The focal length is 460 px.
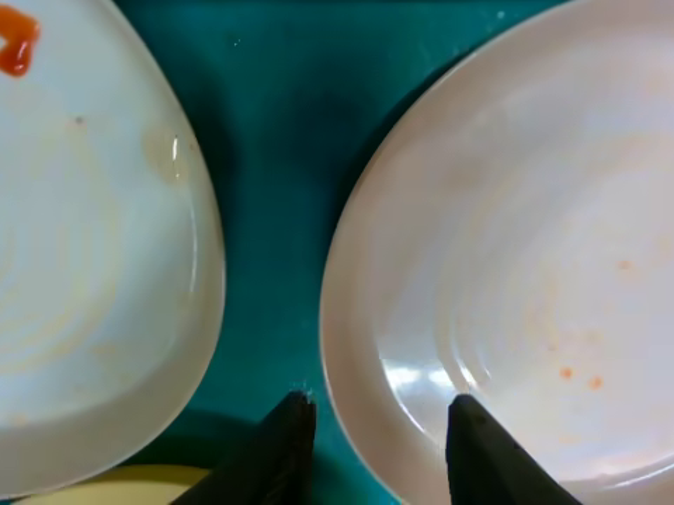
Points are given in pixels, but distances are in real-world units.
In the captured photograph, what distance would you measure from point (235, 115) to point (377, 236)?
5.4 cm

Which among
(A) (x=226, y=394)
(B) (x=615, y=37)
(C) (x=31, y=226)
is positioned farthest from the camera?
(A) (x=226, y=394)

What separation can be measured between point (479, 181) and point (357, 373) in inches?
2.88

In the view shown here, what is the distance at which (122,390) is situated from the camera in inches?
6.41

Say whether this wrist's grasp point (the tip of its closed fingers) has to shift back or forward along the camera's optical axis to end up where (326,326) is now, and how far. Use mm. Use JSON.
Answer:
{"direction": "forward", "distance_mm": 47}

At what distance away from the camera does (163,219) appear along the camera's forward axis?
0.140 metres

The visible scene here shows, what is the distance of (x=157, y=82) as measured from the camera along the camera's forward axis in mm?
125

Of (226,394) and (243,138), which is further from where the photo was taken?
(226,394)

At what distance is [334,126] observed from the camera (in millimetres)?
135

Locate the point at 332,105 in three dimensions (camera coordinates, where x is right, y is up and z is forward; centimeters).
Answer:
(-0.1, 4.2, 13.2)

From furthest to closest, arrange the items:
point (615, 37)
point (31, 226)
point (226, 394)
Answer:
1. point (226, 394)
2. point (31, 226)
3. point (615, 37)

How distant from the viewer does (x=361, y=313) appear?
0.145 meters

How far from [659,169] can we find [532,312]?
5.9 cm

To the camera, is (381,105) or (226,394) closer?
(381,105)

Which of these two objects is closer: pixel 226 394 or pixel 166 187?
pixel 166 187

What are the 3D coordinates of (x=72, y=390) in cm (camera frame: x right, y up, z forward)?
(-9.0, -4.7, 16.5)

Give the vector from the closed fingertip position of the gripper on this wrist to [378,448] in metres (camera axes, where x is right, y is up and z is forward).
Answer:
(0.006, -0.034, 0.062)

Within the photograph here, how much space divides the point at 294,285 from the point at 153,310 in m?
0.045

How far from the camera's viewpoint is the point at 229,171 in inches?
5.53

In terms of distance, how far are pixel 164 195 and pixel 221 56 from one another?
4.3 cm

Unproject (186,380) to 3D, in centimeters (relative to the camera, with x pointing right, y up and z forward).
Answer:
(-4.8, -4.1, 15.1)

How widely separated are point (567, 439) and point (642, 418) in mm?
29

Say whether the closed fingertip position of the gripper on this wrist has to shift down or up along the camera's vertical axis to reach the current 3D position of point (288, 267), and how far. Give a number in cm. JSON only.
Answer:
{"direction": "up", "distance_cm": 2.9}

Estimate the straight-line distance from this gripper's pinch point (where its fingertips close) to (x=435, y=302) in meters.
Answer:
0.060

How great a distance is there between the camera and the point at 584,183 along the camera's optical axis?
0.433 ft

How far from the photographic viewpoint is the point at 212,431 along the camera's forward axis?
0.174m

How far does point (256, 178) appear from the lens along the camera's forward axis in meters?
0.141
